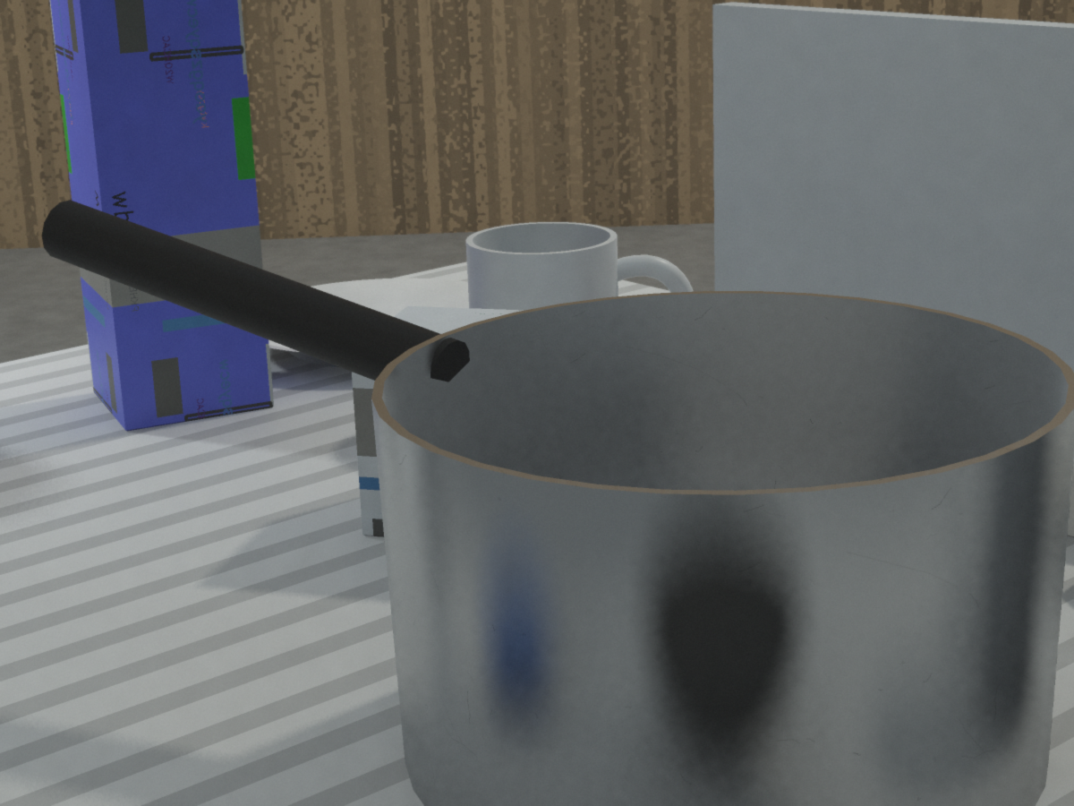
From where the camera is, is the spot at pixel (x=195, y=673) the more distant one compared to the spot at pixel (x=984, y=698)?
Yep
The pot located at (x=693, y=589): more than 0.3m from the lens or not?
Yep
The spot at pixel (x=559, y=398) — depth in meters?
0.622
Can you tell how far the spot at pixel (x=149, y=336) is from the camera in meters?
0.870
In this picture, how far from the camera is the spot at pixel (x=376, y=489) in meters?
0.728
What depth does the camera see the spot at pixel (x=1017, y=374) at in meters?
0.559
I'd like the distance from the camera to the spot at pixel (x=536, y=294). I need it in meters.
0.823
Estimate the real-world distance between the spot at pixel (x=195, y=673) and the pot located at (x=693, y=589). I need it in meters.
0.236
